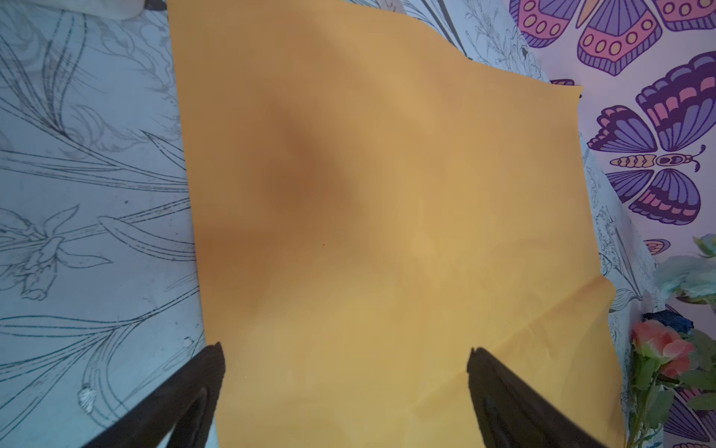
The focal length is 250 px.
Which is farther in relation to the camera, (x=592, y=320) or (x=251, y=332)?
(x=592, y=320)

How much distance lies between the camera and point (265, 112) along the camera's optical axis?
16.1 centimetres

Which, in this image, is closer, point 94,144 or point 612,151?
point 94,144

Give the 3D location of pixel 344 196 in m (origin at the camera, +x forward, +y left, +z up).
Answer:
(0.184, 0.000, 0.015)

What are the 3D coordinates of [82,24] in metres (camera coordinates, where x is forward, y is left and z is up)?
(0.122, 0.127, 0.088)

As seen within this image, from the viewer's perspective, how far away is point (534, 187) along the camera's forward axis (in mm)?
326

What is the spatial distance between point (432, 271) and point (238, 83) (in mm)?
198

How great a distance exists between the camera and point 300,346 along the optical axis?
6.25 inches

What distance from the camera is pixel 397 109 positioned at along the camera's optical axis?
217mm

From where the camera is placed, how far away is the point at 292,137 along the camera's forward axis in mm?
169

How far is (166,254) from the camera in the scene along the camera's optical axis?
13.0 cm

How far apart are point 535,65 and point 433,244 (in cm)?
33.1

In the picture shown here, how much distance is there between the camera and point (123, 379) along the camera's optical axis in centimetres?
11.8

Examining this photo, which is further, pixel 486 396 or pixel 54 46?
pixel 54 46

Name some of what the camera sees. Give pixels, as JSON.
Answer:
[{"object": "fake flowers", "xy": [658, 347]}]

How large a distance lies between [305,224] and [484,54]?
11.65 inches

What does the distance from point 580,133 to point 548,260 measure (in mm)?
287

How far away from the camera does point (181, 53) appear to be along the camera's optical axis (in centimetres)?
14.1
